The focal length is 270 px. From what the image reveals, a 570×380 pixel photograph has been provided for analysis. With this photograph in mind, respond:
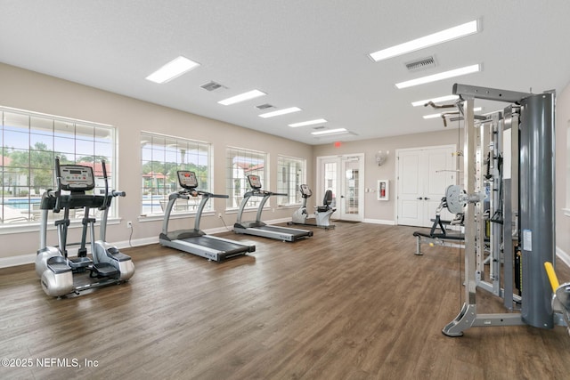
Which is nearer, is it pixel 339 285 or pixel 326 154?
pixel 339 285

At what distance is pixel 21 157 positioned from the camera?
4023mm

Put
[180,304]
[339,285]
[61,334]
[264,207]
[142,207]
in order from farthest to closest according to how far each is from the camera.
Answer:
[264,207], [142,207], [339,285], [180,304], [61,334]

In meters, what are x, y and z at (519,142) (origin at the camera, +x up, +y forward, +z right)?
(0.40, 2.26, 1.98)

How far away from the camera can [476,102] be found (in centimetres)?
546

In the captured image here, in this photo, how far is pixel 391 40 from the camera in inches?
119

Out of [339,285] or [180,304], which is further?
[339,285]

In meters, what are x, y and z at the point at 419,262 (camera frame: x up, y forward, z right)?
(-1.13, 4.19, 2.10)

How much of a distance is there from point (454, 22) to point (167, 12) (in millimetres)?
2840

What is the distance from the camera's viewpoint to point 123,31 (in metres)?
2.92

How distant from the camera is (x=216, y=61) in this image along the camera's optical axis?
11.9 feet

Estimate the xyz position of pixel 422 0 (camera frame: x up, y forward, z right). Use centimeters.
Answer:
(169, 238, 122)

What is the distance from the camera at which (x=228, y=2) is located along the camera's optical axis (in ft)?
8.02

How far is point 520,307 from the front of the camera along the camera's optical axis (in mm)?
2504

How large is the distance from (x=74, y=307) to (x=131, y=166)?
3131 mm

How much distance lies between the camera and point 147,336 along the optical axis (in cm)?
203

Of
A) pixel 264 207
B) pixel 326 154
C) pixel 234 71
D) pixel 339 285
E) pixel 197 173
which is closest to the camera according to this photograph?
pixel 339 285

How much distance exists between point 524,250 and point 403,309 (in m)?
1.11

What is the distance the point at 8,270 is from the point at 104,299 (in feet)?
6.97

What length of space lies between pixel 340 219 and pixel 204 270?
6.68m

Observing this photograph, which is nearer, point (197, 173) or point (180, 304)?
point (180, 304)

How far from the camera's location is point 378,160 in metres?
8.64

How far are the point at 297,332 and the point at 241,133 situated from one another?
6.04 meters
